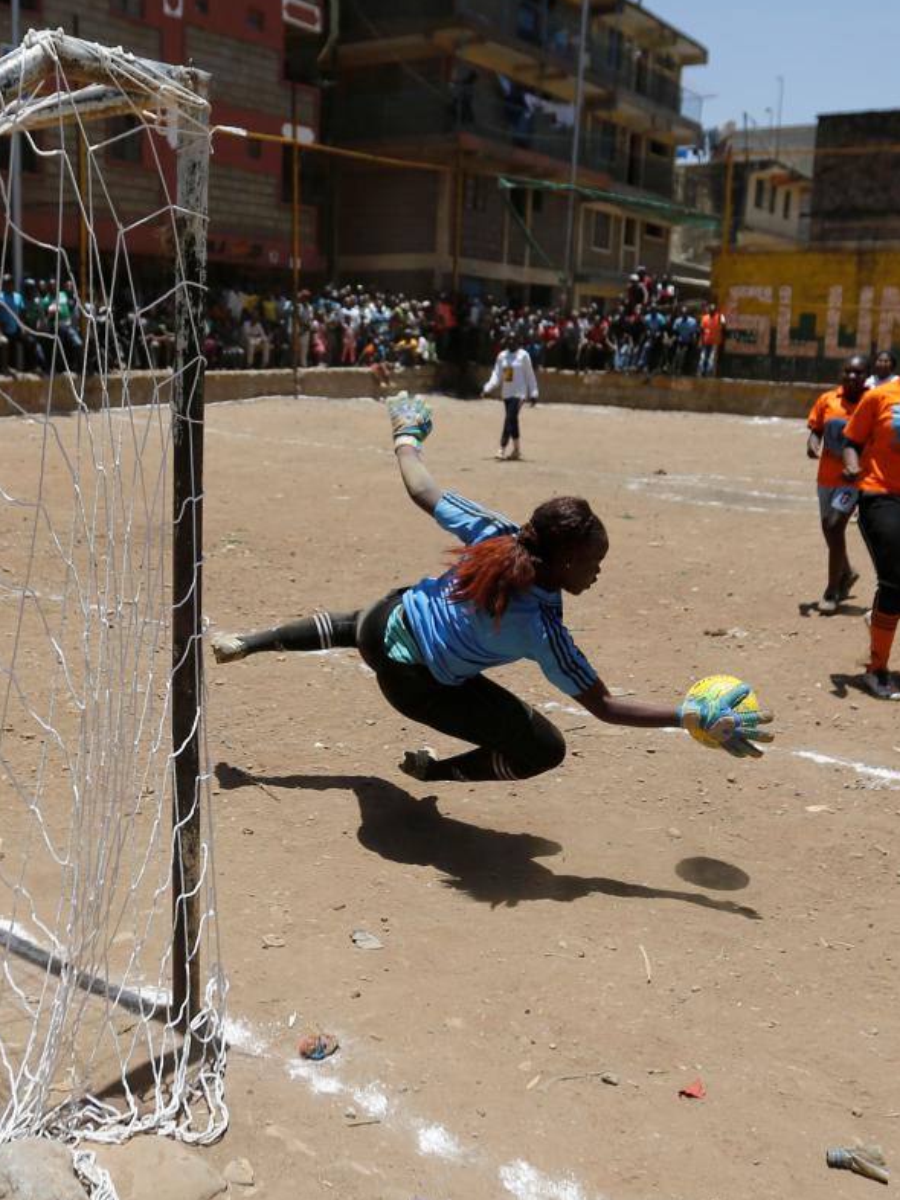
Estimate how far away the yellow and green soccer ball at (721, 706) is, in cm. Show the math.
Opposite edges: (680, 707), (760, 707)
Real size: about 23.5 cm
Size in the image = 760 - 680 = 80 px
Focal length: about 1160 px
Depth = focal length * real size / size in the image = 1160 * 23.5 / 80 = 340.8 cm
